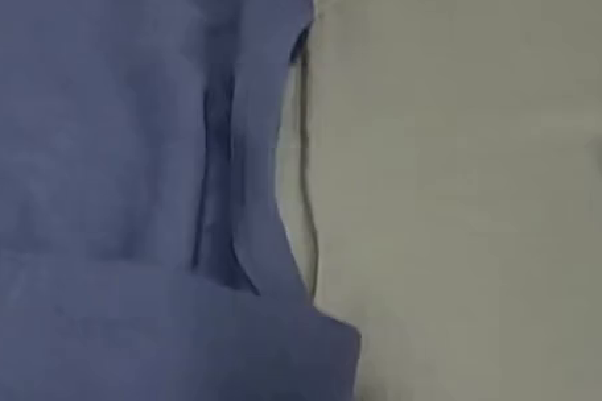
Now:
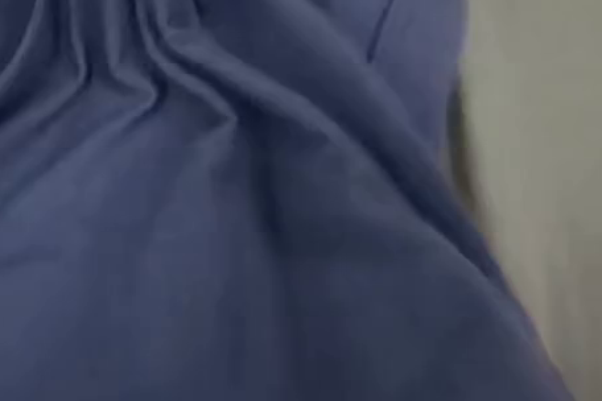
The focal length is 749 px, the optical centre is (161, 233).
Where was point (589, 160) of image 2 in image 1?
[364, 81]
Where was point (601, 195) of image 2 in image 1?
[367, 95]
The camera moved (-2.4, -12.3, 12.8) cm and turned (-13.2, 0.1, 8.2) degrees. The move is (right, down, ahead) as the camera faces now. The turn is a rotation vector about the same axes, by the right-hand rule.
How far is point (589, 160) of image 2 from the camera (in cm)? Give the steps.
In image 1: (364, 81)
Lens distortion: too large to triangulate
Depth ≈ 14.4 cm
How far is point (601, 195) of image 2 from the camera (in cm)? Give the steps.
In image 1: (367, 95)
Lens distortion: too large to triangulate
Depth ≈ 14.1 cm
